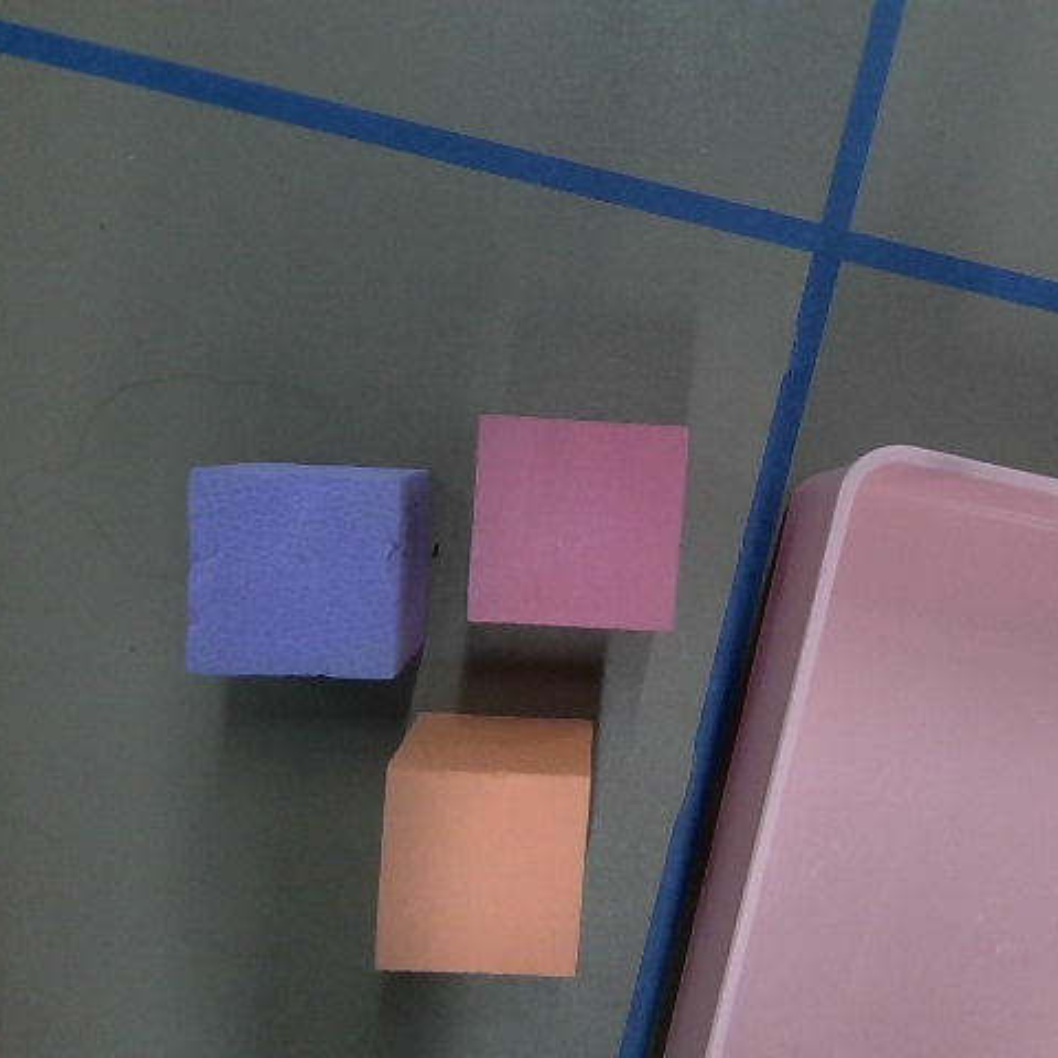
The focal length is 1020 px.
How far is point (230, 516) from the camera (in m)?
0.28
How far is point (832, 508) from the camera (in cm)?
25.9
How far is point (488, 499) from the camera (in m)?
0.29
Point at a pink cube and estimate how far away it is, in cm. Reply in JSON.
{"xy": [578, 519], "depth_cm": 29.1}
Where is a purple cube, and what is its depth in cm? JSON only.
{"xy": [307, 571], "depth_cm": 28.7}
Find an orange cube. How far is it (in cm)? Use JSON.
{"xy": [483, 792], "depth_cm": 29.6}
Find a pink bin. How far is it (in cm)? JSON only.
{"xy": [1032, 816], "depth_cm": 36.5}
